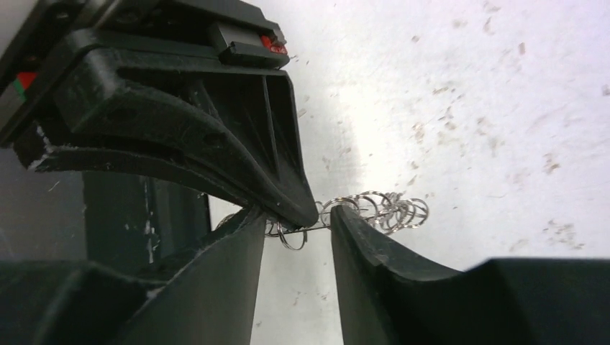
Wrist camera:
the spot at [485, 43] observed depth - 32.5 centimeters
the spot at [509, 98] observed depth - 31.8 centimeters
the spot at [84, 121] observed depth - 7.9 centimeters
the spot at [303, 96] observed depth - 33.2 centimeters
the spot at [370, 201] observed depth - 31.7 centimeters
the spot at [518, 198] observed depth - 30.9 centimeters
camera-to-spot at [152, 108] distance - 8.6 centimeters
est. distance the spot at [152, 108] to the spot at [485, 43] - 35.4 centimeters
